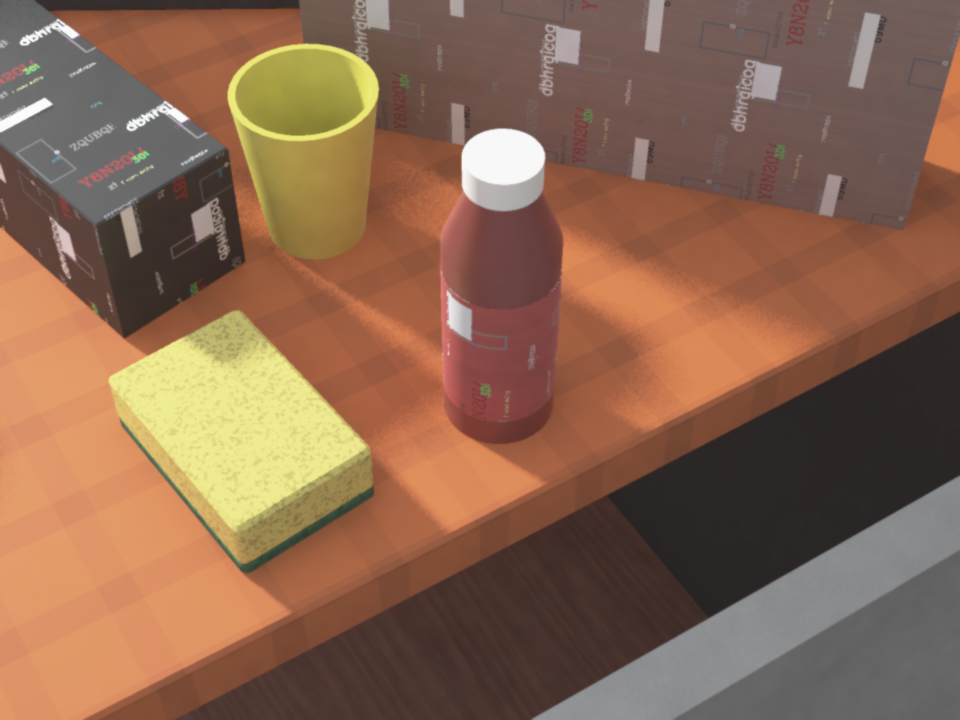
Query: Is the width of the bottle above 7.6 centimeters? Yes or no?
Result: no
Query: hey which is further back, the cup or the bottle
Result: the cup
Query: Let's figure out how wide the sponge @ (243, 439) is.
Result: 6.9 centimeters
Query: Planning a pinch grasp on the cup: how wide is it?
Result: 5.8 centimeters
Query: how far away is the bottle @ (500, 292) from the sponge @ (243, 439)
Result: 12.0 centimeters
Query: What is the real-world size of the sponge @ (243, 439) at its longest?
Result: 10.1 centimeters
Query: How much length does the cup have?
Result: 9.6 centimeters
